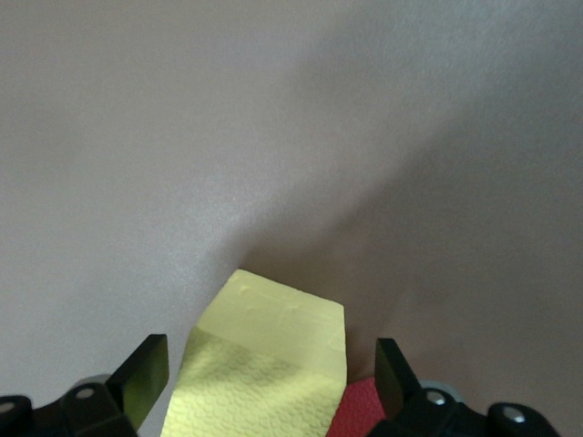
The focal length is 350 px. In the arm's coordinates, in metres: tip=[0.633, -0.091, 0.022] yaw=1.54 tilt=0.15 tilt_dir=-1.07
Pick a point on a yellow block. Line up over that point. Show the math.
Yellow block: at (269, 359)
Going straight down, the gripper lands at: (272, 355)
Gap right in the picture ≈ 0.006 m
Gap up in the picture ≈ 0.019 m
Picture right, in the arm's axes = (cos(yaw), sin(yaw)) = (cos(1.54), sin(1.54)) = (0.031, 1.000)
Picture up, in the arm's axes = (-sin(yaw), cos(yaw)) = (-1.000, 0.031)
Move = gap right · picture right + gap up · picture up = 0.006 · (0.031, 1.000) + 0.019 · (-1.000, 0.031) = (-0.019, 0.007) m
New position = tip + move = (0.633, -0.091) + (-0.019, 0.007) = (0.614, -0.084) m
Length of the move = √((-0.019)² + 0.007²) = 0.02025 m
Lined up already (within 0.02 m)? 0.02025 ≥ 0.02, so no
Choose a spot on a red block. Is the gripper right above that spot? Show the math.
Red block: at (364, 410)
Going straight down, the gripper lands at: (272, 355)
Gap right in the picture ≈ 0.043 m
Gap up in the picture ≈ -0.030 m
Picture right, in the arm's axes = (cos(yaw), sin(yaw)) = (cos(1.54), sin(1.54)) = (0.031, 1.000)
Picture up, in the arm's axes = (-sin(yaw), cos(yaw)) = (-1.000, 0.031)
Move = gap right · picture right + gap up · picture up = 0.043 · (0.031, 1.000) + (-0.030) · (-1.000, 0.031) = (0.031, 0.042) m
New position = tip + move = (0.633, -0.091) + (0.031, 0.042) = (0.664, -0.049) m
Length of the move = √(0.031² + 0.042²) = 0.052 m
Lined up (within 0.02 m)? 0.052 ≥ 0.02, so no
